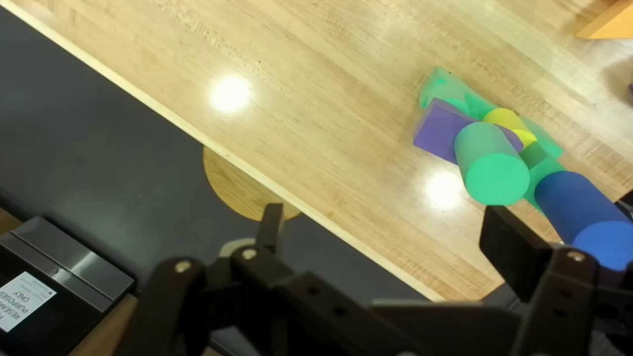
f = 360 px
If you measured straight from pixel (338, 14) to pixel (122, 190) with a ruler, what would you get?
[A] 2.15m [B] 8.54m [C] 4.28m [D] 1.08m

A

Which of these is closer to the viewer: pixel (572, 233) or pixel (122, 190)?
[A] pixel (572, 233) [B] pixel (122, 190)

A

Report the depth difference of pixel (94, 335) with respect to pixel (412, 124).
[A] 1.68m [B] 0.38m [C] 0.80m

A

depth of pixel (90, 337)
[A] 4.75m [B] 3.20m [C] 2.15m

C

